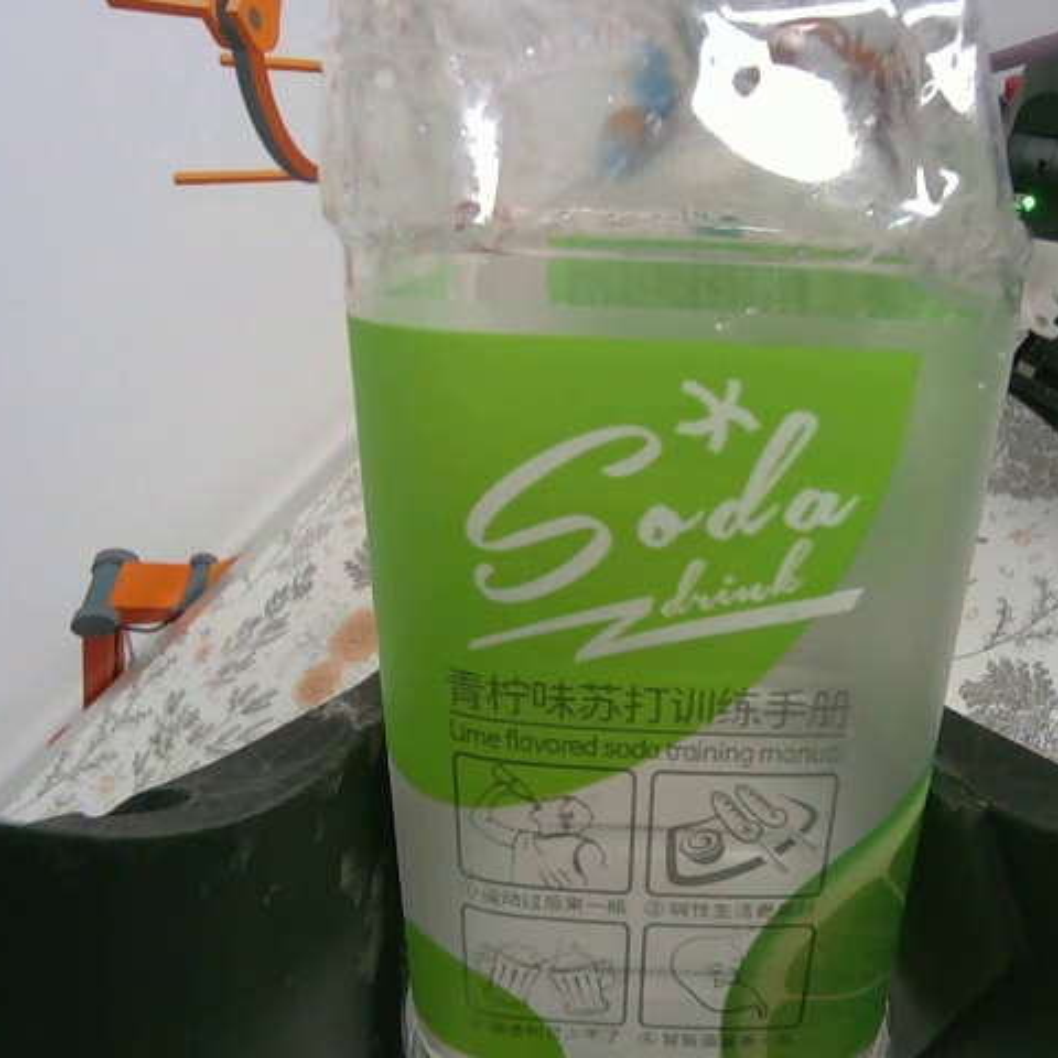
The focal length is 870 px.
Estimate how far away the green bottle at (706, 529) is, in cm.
7.3
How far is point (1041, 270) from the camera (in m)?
0.46
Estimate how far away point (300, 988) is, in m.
0.07
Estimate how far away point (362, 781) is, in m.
0.09
